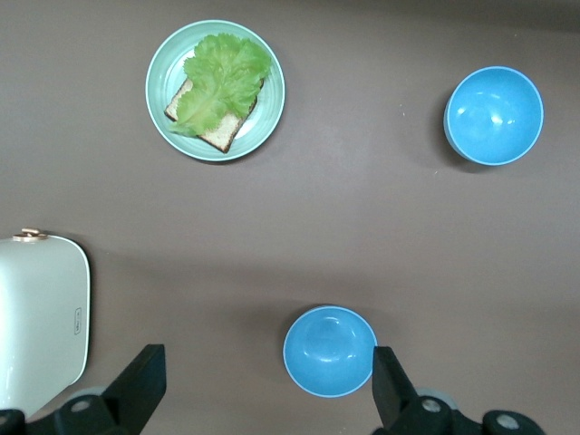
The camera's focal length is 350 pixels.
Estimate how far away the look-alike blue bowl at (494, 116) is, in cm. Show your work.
Actual span ≈ 13.3 cm
Edges: (493, 66), (493, 165)
Span in the image = 165 − 66 = 99 px
Distance from the camera = focal length × actual span / span in the image = 350 × 13.3 / 99 = 47.0 cm
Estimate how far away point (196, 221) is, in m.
0.532
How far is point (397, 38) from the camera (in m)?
0.512
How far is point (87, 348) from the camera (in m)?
0.538
